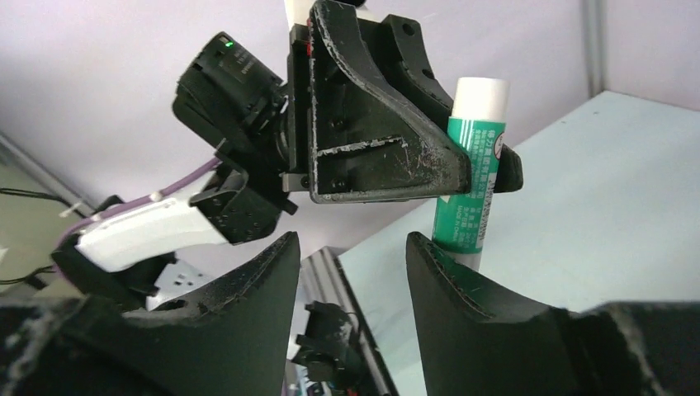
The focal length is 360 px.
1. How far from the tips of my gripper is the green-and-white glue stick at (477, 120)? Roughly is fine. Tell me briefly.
7 cm from the fingertips.
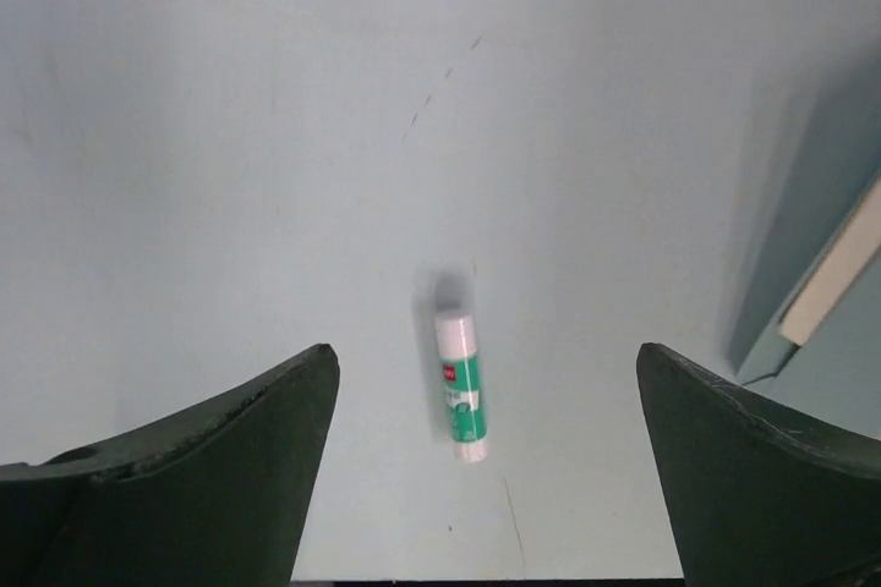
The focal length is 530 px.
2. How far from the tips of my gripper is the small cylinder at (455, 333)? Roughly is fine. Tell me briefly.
12 cm from the fingertips.
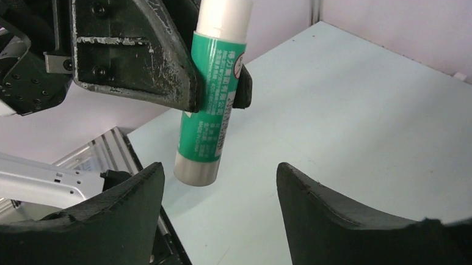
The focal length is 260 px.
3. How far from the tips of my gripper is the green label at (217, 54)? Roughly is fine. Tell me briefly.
8 cm from the fingertips.
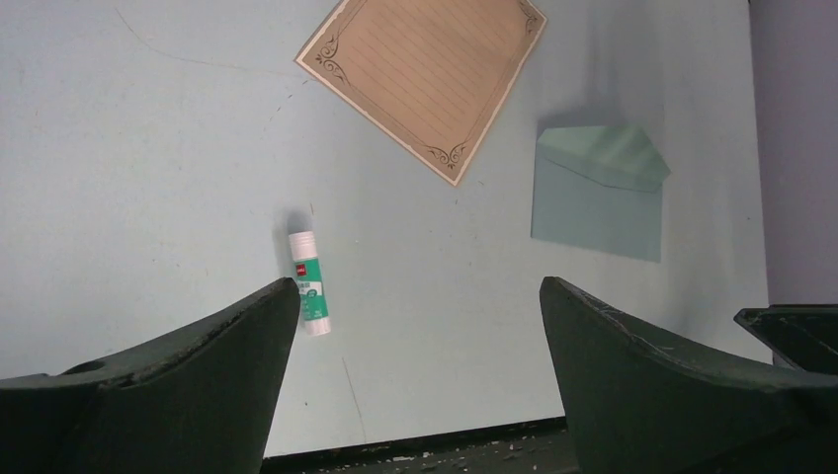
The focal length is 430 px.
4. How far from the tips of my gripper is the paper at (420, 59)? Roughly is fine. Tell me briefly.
33 cm from the fingertips.
